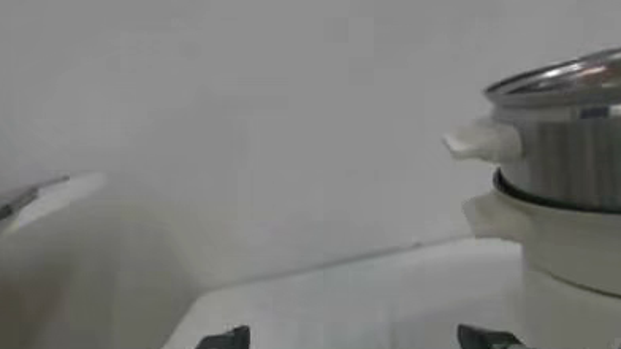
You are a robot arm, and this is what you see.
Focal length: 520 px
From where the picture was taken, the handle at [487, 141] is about 35.8 centimetres away.
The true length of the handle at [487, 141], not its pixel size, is 5.6 centimetres.
